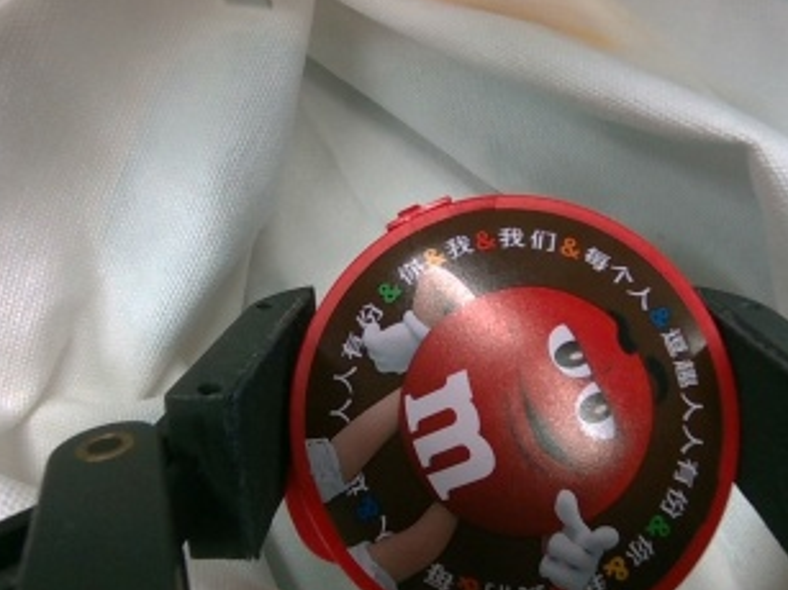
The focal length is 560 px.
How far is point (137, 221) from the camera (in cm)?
11.6
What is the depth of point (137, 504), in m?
0.054
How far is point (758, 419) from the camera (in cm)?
7.4
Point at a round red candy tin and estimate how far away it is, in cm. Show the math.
Position in the image: (514, 414)
Edges: (293, 395), (735, 395)
Apparent size = 735 − 293 = 442 px
Actual size ≈ 6.2 cm
Distance = focal length × actual size / apparent size = 560 × 6.2 / 442 = 7.9 cm
